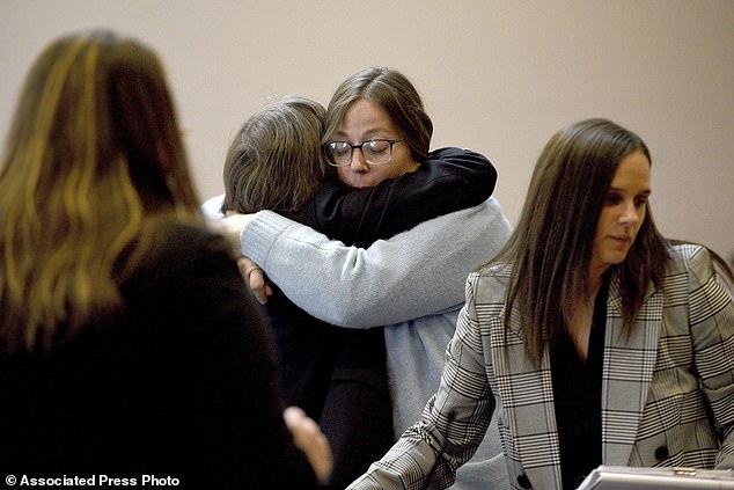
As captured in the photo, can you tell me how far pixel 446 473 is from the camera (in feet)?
15.0

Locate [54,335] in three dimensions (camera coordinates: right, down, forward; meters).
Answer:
(-0.37, 0.11, 2.82)

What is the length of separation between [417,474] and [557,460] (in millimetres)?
280

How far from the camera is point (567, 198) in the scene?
4.36 meters

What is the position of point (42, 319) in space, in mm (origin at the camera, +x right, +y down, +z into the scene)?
(-387, 88, 2803)

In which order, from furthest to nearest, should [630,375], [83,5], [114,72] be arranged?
[83,5], [630,375], [114,72]

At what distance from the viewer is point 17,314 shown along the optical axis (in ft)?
9.27

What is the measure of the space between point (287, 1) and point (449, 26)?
54 centimetres

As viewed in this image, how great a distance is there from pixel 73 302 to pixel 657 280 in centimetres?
185

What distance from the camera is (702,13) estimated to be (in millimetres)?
7859

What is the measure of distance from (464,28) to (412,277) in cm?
283

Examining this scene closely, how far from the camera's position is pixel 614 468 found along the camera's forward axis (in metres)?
3.38

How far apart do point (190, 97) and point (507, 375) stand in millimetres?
3317

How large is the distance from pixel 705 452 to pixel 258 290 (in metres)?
1.31

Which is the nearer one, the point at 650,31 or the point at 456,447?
the point at 456,447

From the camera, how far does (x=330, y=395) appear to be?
4.99 meters

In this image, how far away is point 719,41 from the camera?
787 centimetres

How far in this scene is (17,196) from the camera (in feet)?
9.36

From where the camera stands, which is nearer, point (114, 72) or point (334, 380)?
point (114, 72)

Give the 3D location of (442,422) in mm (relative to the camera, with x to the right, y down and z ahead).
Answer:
(147, 343, 4555)

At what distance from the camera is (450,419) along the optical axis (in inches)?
180

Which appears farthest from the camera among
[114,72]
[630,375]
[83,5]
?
[83,5]

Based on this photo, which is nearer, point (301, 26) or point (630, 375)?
point (630, 375)
